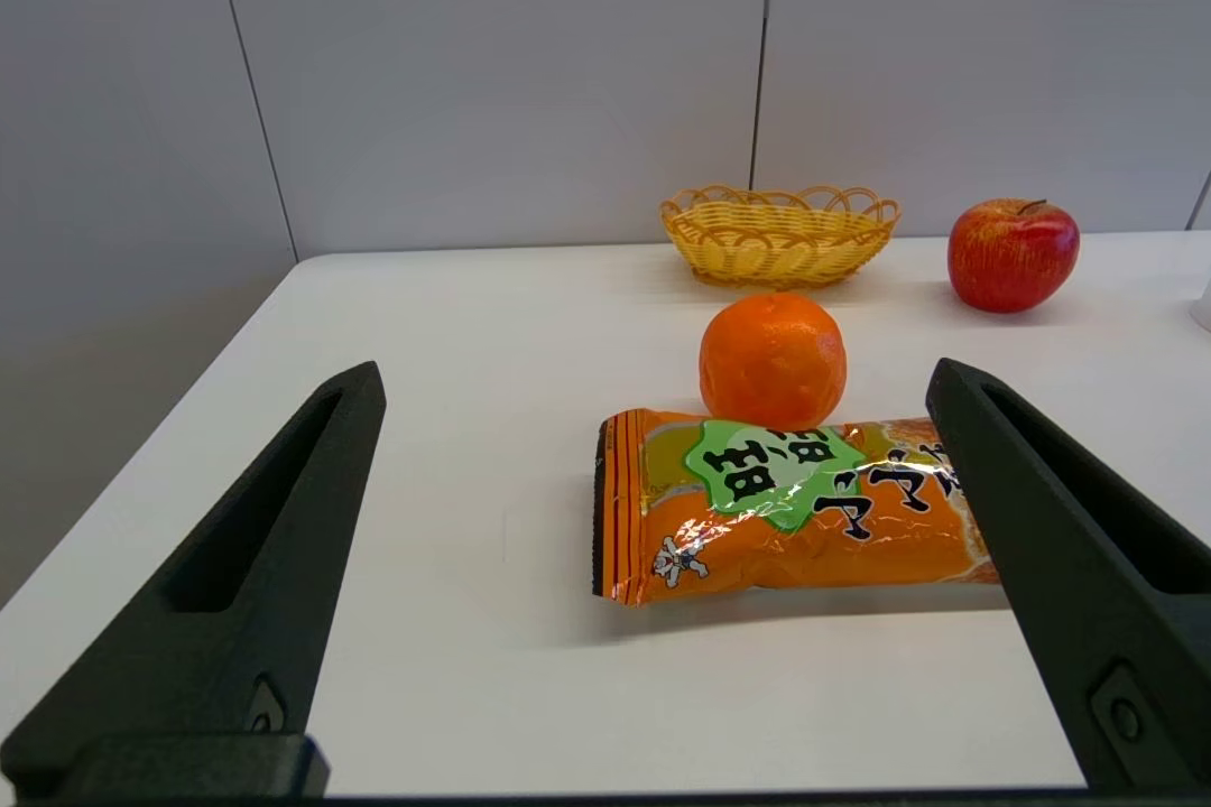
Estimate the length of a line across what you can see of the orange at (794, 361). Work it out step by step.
Physical size ≈ 7.3 cm
Edges: (699, 361), (847, 361)
Size in pixels = 847 − 699 = 148 px
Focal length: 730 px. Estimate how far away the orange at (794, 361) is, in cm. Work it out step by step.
Distance from the camera = focal length × physical size ÷ size in pixels = 730 × 7.3 ÷ 148 = 36.0 cm
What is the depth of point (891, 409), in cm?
41.8
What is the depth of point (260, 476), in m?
0.091
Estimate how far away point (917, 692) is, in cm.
26.1
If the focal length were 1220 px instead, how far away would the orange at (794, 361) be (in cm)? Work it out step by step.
Distance from the camera = focal length × physical size ÷ size in pixels = 1220 × 7.3 ÷ 148 = 60.2 cm
